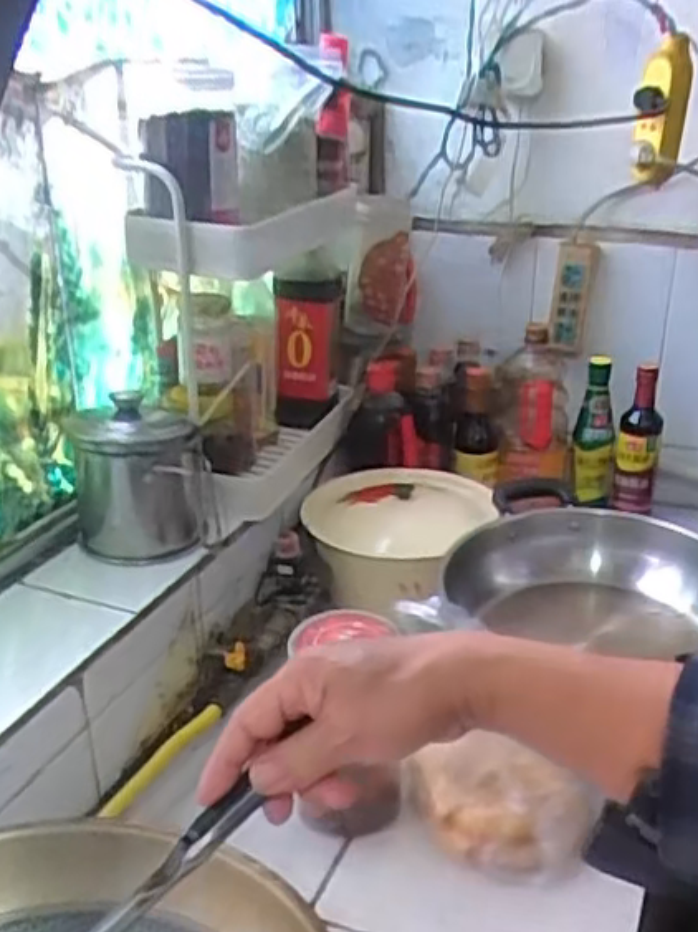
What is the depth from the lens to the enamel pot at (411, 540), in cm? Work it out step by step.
Edge pixels: (300, 513), (499, 513)
Real size across the line of sight ≈ 25.0 cm
Apparent size = 499 − 300 = 199 px
Focal length ≈ 970 px
Distance from the camera = focal length × real size ÷ apparent size = 970 × 25.0 ÷ 199 = 121.9 cm
